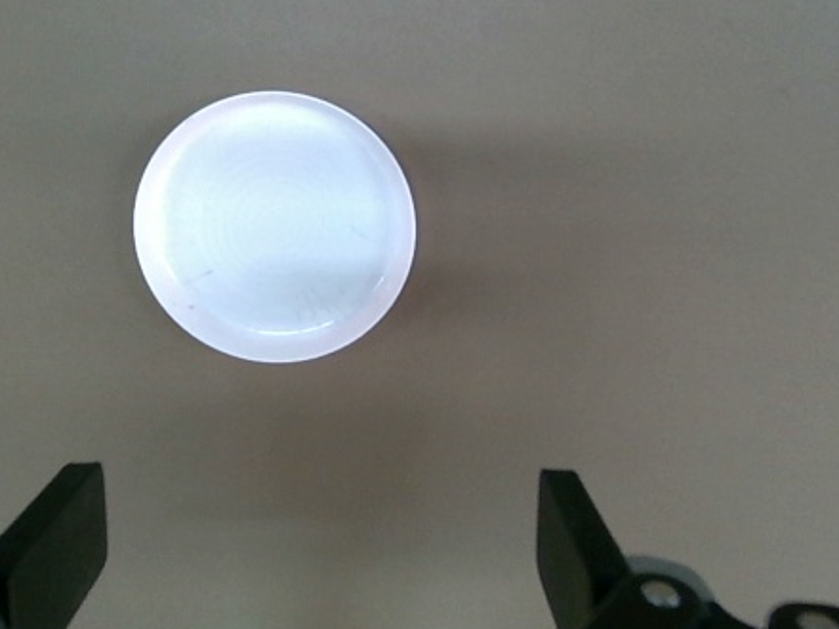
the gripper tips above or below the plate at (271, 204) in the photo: Below.
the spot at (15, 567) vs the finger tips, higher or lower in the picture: Lower.
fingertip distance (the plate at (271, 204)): 13.7 inches.
